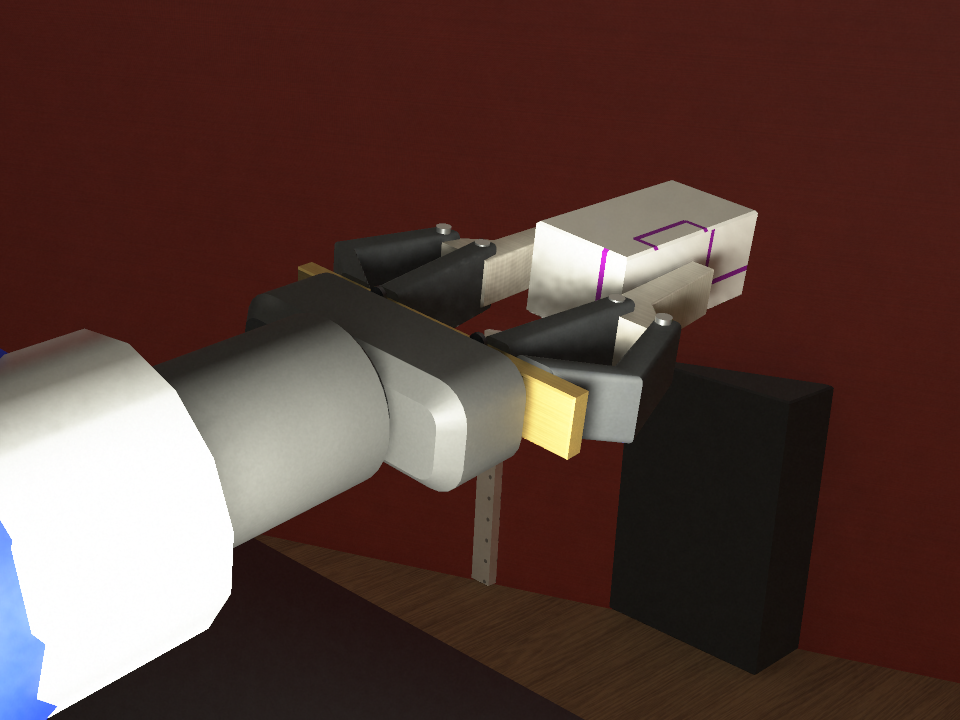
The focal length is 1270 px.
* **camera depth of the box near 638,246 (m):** 0.36
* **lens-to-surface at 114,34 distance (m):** 2.90
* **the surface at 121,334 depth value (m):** 3.11
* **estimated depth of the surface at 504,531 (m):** 2.88
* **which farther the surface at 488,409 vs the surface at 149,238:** surface at 149,238
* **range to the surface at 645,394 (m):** 0.31
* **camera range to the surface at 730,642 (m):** 2.62
